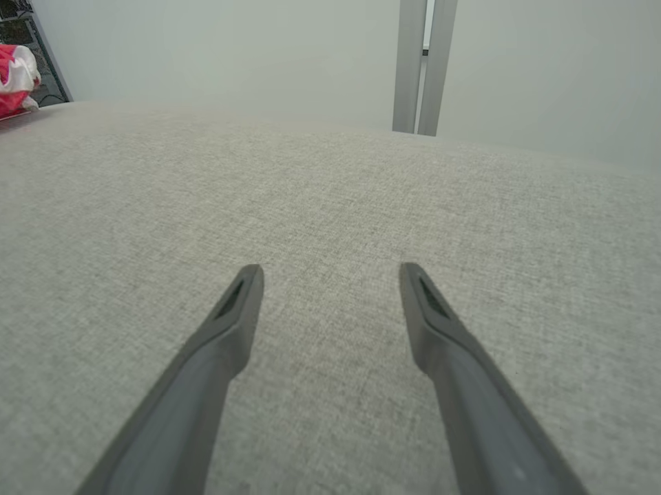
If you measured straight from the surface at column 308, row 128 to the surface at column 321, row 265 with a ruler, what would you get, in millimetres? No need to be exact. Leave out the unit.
181
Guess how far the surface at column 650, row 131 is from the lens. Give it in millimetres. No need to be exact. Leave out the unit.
442
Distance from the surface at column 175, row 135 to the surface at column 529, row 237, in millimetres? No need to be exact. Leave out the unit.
272
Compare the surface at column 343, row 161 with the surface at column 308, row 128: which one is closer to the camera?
surface at column 343, row 161
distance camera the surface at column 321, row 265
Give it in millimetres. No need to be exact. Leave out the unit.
139
